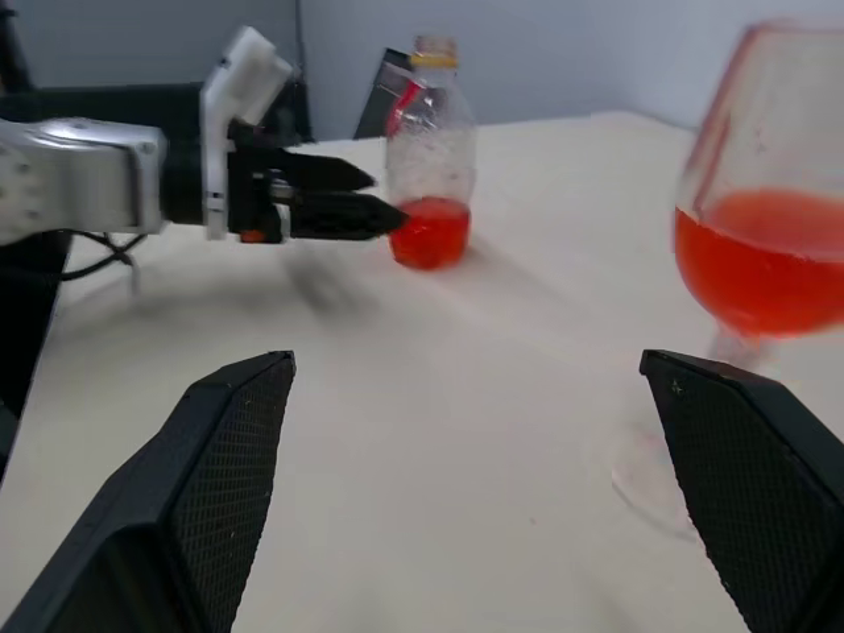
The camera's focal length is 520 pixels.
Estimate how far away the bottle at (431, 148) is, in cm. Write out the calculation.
Actual size ≈ 16.4 cm
Endpoints: (431, 37), (431, 269)
Size in pixels = 269 - 37 = 232 px
Depth = focal length × actual size / size in pixels = 520 × 16.4 / 232 = 36.8 cm
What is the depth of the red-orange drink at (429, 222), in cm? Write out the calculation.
Actual size ≈ 5.7 cm
Endpoints: (424, 269), (433, 197)
Size in pixels = √((433 - 424)² + (269 - 197)²) = 73 px
Depth = focal length × actual size / size in pixels = 520 × 5.7 / 73 = 40.6 cm
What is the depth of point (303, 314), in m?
0.361
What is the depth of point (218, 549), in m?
0.067
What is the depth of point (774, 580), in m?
0.067
